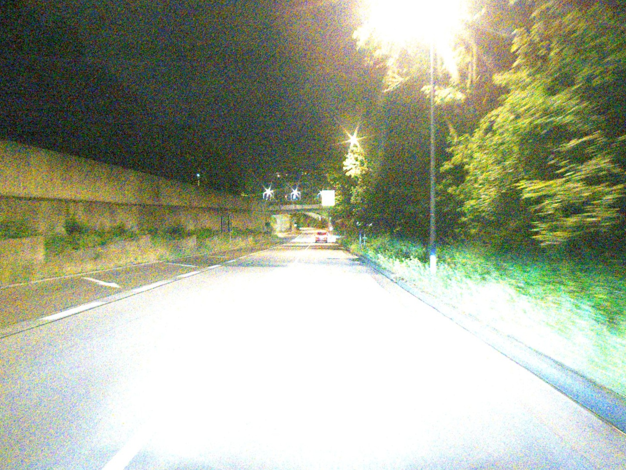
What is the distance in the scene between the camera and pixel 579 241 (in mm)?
13043

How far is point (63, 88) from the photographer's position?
5513cm

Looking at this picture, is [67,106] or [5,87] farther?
[67,106]

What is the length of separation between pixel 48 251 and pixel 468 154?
601 inches

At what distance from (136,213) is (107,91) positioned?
1372 inches

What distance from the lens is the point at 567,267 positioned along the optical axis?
13393 mm

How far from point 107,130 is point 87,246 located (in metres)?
44.0

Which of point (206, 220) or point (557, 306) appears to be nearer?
point (557, 306)

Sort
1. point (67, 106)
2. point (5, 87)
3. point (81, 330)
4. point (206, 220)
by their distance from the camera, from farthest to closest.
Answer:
point (206, 220)
point (67, 106)
point (5, 87)
point (81, 330)

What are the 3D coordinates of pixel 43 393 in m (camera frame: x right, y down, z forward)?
(-2.55, 1.43, 6.77)

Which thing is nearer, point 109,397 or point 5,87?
point 109,397

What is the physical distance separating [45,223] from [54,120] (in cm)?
3158

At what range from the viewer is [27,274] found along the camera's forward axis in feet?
69.0

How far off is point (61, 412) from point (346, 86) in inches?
2508

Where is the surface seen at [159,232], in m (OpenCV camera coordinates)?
(-9.85, -0.13, 45.66)

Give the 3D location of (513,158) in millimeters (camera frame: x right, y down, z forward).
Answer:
(4596, -1665, 16018)

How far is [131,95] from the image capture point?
7689 centimetres

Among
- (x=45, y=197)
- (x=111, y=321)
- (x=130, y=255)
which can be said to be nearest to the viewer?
(x=111, y=321)

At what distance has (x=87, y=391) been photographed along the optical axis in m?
6.90

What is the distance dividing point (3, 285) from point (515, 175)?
43.7 ft

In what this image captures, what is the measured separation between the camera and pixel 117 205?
131ft

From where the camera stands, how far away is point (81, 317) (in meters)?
13.0

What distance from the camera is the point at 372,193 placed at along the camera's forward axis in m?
43.8
